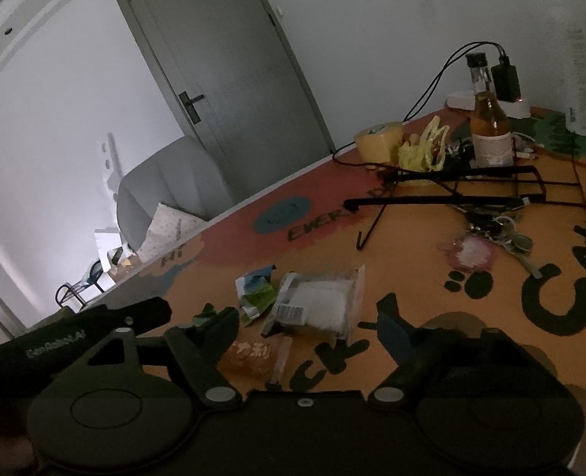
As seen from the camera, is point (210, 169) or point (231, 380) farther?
point (210, 169)

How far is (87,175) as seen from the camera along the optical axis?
161.2cm

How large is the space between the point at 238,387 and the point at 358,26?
1.16 m

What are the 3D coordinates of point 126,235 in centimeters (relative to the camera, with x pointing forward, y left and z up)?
(98.2, 64.8, 1.3)

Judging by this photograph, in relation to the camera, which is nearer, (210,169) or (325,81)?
(210,169)

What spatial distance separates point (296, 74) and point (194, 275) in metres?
1.77

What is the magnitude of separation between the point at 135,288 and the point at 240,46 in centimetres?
173.3

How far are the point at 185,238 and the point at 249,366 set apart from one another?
39.0 cm

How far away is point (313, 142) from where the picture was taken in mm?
1975

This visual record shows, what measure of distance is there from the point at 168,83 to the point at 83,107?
2.117ft

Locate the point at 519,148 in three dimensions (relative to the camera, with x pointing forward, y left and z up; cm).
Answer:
(28.1, -30.1, 12.2)

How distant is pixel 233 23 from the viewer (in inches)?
57.80

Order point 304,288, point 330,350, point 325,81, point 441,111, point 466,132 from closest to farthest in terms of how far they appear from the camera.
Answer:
point 330,350 → point 304,288 → point 466,132 → point 441,111 → point 325,81

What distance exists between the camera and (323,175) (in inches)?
18.91

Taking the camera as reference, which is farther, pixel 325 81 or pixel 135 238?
pixel 325 81

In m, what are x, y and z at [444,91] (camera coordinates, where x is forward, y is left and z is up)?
(0.675, -0.439, 0.434)

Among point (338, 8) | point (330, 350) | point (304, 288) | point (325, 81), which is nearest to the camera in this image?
point (330, 350)

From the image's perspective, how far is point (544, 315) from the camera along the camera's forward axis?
0.443 ft

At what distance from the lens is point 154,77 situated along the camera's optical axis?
149.7 centimetres

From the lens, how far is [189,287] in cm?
37.7

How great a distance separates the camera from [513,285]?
0.17 meters

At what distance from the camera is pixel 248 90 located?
1707 mm

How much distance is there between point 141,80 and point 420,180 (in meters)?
1.90
